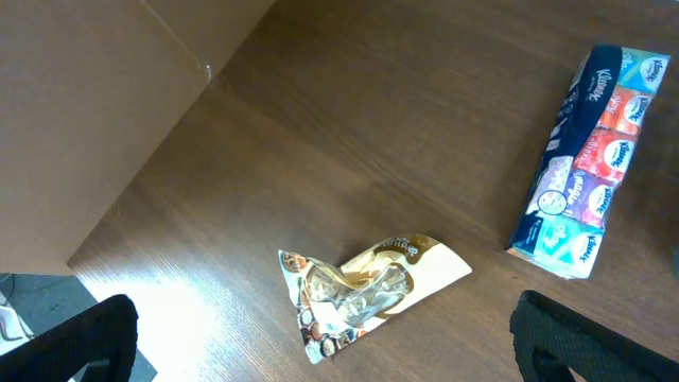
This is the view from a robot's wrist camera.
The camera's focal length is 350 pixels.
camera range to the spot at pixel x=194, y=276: 0.49 m
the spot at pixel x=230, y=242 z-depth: 0.50 m
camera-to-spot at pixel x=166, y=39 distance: 0.49 m
